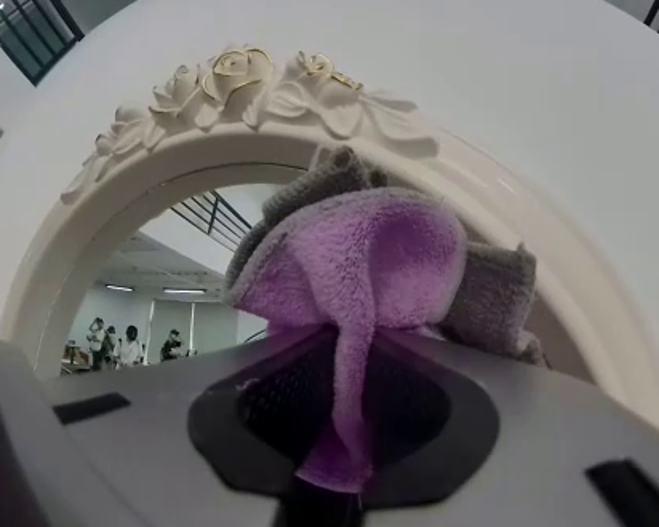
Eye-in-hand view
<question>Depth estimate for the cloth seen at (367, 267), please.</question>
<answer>~9.4 cm</answer>
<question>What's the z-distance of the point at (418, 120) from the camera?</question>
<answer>~10.8 cm</answer>
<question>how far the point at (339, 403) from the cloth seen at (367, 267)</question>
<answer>~6.7 cm</answer>
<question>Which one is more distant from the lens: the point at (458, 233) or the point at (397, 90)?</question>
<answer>the point at (397, 90)</answer>
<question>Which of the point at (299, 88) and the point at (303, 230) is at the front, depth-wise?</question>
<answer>the point at (303, 230)</answer>
